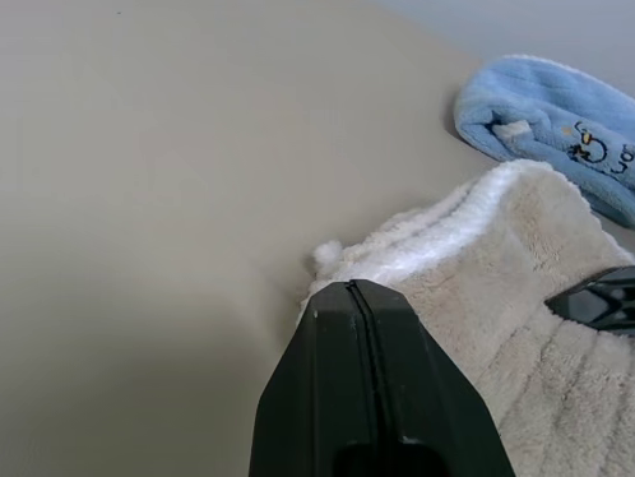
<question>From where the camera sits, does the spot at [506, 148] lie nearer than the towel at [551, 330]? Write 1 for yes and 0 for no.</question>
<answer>0</answer>
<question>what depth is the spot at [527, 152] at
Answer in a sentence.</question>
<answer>From the viewpoint of this photo, the spot at [527, 152] is 34.3 cm away.</answer>
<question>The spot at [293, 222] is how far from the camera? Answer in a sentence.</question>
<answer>Relative to the camera, the spot at [293, 222] sits at a depth of 19.9 cm.</answer>
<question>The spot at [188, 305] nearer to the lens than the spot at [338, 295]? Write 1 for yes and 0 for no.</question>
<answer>0</answer>
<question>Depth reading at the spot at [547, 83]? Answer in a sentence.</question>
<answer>From the viewpoint of this photo, the spot at [547, 83] is 36.9 cm away.</answer>
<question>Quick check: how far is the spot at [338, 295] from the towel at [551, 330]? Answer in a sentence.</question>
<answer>The straight-line distance between the spot at [338, 295] and the towel at [551, 330] is 12.4 cm.</answer>
